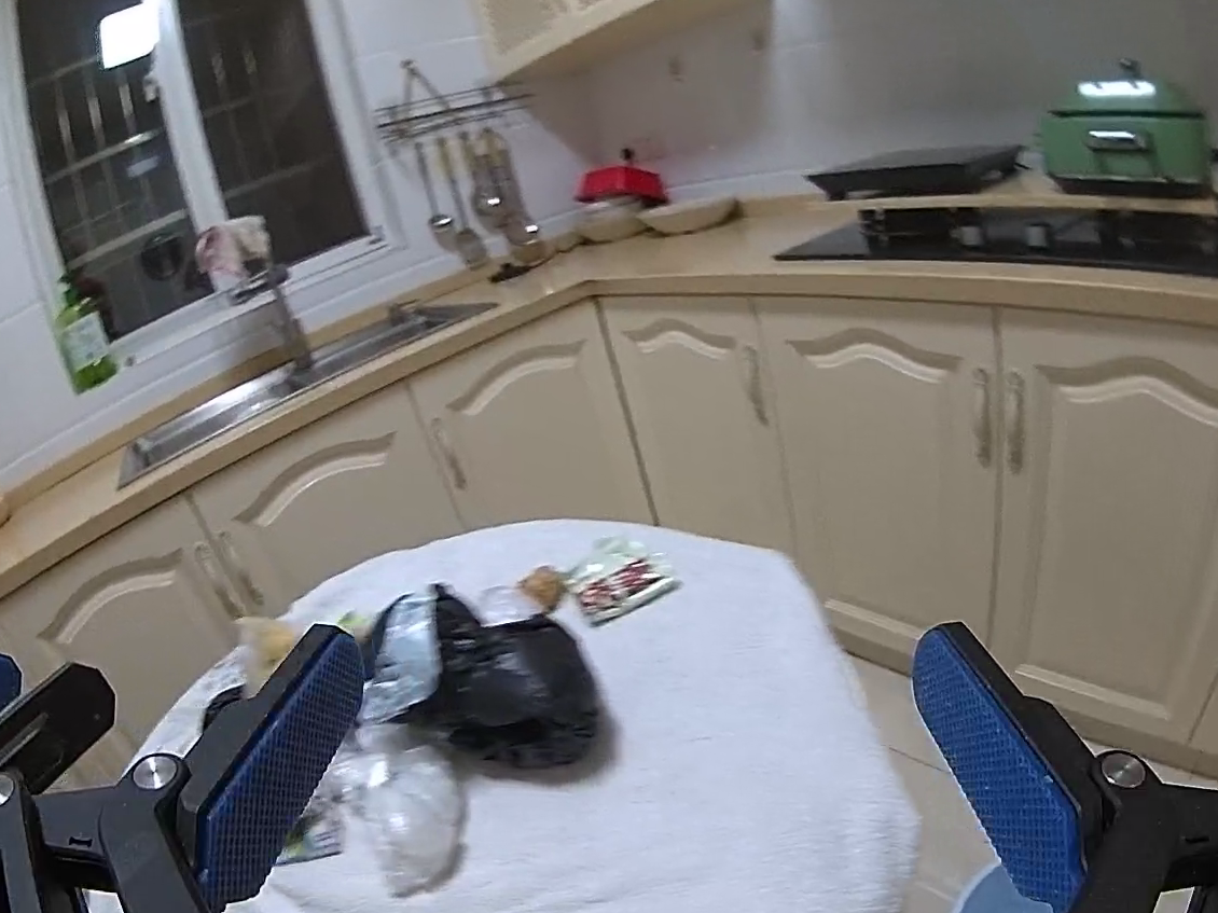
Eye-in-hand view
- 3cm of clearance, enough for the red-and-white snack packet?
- No.
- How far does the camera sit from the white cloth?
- In this image, the depth of the white cloth is roughly 25.3cm.
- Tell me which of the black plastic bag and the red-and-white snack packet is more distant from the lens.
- Between the black plastic bag and the red-and-white snack packet, the greater distance from the camera belongs to the red-and-white snack packet.
